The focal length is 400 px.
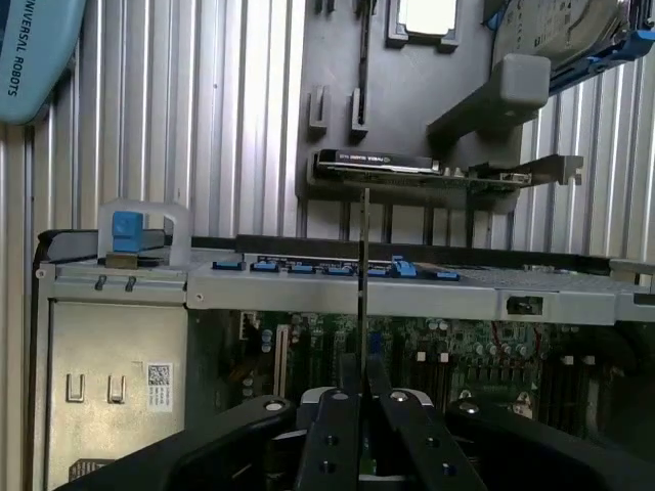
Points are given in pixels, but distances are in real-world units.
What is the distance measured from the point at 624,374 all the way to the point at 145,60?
49.7cm

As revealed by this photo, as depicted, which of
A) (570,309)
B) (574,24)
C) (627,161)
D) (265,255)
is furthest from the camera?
(627,161)

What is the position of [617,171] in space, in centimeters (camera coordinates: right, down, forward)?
(28.5, -7.7, 39.0)

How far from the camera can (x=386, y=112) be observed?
0.362 meters

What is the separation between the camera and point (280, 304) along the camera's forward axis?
0.200m

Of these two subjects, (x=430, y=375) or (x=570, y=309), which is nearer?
(x=570, y=309)

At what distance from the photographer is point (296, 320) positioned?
354 mm

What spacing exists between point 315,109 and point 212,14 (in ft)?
0.417

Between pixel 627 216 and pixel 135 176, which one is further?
pixel 627 216

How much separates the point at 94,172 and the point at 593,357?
47.3cm

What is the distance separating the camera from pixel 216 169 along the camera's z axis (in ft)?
1.176

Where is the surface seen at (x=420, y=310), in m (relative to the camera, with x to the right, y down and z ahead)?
(0.048, 0.031, 0.205)

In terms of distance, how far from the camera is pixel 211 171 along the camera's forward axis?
0.358m

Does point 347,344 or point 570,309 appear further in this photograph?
point 347,344

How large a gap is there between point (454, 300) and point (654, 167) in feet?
1.099

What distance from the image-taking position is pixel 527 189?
38.3cm

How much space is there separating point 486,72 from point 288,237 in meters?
0.237

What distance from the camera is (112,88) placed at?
0.350 metres

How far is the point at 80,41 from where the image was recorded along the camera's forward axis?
0.347m

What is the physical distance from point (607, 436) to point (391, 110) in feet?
1.159

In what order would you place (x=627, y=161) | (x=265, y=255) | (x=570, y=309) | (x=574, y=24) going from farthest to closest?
1. (x=627, y=161)
2. (x=265, y=255)
3. (x=574, y=24)
4. (x=570, y=309)

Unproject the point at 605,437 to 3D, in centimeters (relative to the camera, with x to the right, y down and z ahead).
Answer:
(25.4, 17.1, 36.3)

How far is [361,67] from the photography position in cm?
35.6
